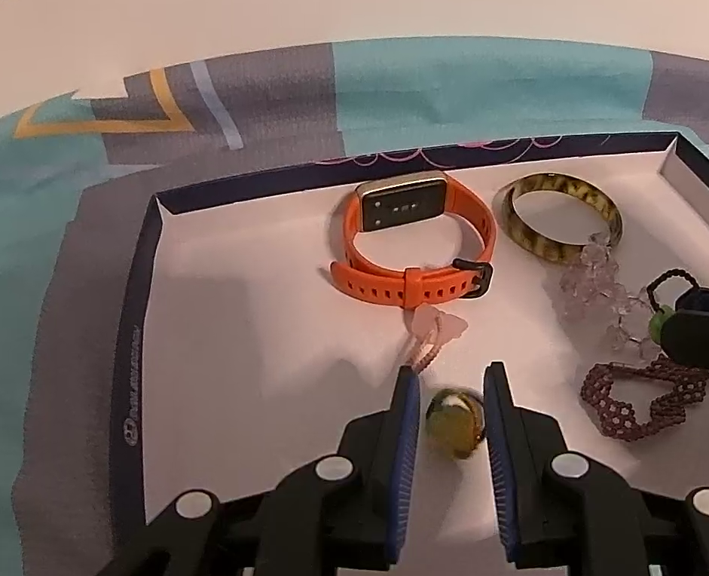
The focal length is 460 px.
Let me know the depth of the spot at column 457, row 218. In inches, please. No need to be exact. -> 8 in
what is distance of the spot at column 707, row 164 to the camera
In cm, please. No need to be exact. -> 20 cm
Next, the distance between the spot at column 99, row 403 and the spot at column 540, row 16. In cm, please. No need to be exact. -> 35 cm
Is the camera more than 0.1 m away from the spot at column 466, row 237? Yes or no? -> yes
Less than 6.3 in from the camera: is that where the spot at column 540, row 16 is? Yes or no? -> no
